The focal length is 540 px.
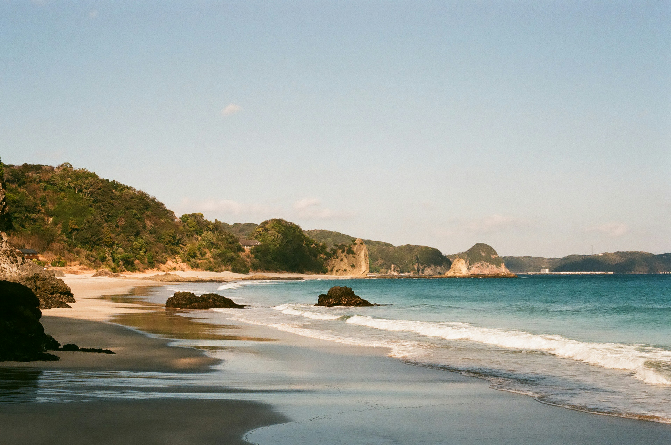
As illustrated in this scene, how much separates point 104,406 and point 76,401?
44cm

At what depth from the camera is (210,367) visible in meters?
10.9

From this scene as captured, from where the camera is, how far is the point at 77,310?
25109 millimetres

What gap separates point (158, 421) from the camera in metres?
6.11

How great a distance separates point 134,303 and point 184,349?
21.5 metres

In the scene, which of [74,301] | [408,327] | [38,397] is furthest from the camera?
[74,301]

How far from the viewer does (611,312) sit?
32.1 m

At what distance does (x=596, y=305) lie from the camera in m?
38.7

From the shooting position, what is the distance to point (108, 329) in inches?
699

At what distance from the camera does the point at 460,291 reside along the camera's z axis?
6938cm

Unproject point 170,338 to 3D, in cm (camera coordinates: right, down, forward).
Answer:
(-496, 349, 1623)

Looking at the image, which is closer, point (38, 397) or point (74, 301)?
point (38, 397)

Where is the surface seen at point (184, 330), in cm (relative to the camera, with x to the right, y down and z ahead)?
(-531, 380, 1909)

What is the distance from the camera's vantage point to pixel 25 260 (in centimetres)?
2250

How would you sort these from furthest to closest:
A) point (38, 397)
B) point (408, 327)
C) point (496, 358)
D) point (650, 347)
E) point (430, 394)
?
point (408, 327), point (650, 347), point (496, 358), point (430, 394), point (38, 397)

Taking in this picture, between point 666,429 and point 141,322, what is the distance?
1895cm

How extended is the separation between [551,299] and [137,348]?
138ft

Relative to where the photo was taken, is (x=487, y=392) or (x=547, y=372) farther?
(x=547, y=372)

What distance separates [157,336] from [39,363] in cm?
659

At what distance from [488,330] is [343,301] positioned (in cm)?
1713

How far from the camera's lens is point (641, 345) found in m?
16.2

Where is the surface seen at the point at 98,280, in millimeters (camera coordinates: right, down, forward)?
(-30373, 7417, 69250)

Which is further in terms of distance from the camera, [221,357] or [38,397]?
[221,357]
